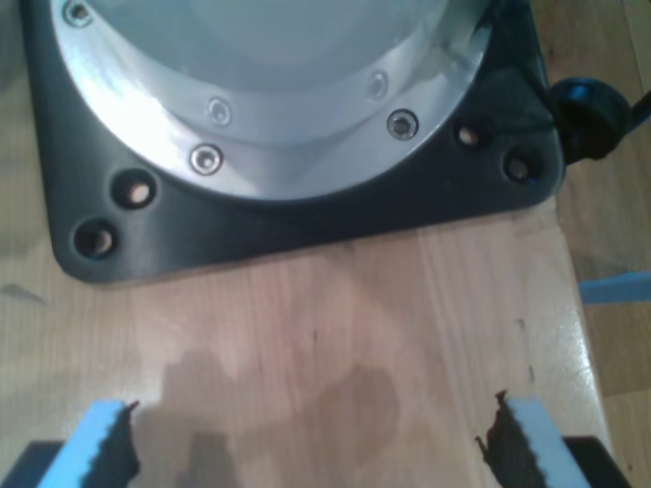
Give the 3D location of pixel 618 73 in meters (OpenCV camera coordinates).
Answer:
(0.493, -0.295, 1.056)

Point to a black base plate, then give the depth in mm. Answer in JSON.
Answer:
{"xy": [306, 214], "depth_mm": 163}

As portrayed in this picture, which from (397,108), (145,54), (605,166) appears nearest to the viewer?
(145,54)

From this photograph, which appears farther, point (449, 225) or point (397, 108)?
point (449, 225)

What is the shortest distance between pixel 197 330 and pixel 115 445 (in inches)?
2.49

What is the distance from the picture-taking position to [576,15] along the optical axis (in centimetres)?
106.0

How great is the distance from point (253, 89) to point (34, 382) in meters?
0.118

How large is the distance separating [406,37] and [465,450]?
4.86 inches

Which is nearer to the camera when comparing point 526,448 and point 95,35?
point 526,448

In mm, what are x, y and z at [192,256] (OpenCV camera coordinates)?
(-38, 2, 175)

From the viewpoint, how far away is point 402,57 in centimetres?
10.4

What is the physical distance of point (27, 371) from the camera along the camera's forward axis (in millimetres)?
175

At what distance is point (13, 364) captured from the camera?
17.5 centimetres

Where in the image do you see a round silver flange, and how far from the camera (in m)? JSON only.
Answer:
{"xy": [265, 92], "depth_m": 0.105}

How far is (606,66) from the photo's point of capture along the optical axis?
3.465ft

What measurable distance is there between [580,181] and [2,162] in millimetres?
954

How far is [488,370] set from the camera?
0.585 ft

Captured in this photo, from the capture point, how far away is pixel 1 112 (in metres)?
0.183

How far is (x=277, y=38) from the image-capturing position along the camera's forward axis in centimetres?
8.6
